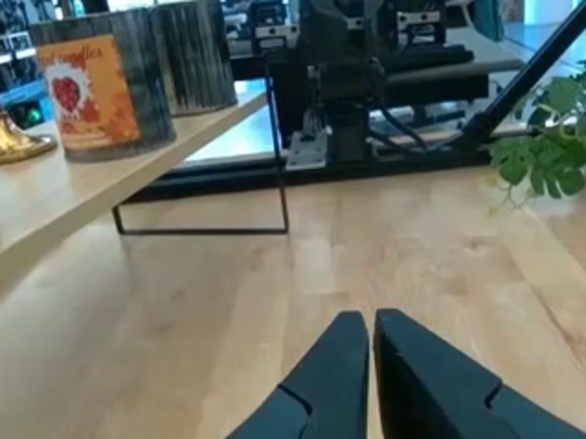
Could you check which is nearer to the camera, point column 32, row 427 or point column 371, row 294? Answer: point column 32, row 427
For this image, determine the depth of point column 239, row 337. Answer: 17.7 inches
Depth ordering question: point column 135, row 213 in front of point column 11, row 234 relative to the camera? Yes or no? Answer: no
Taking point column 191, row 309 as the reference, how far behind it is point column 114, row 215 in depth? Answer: 9.5 inches
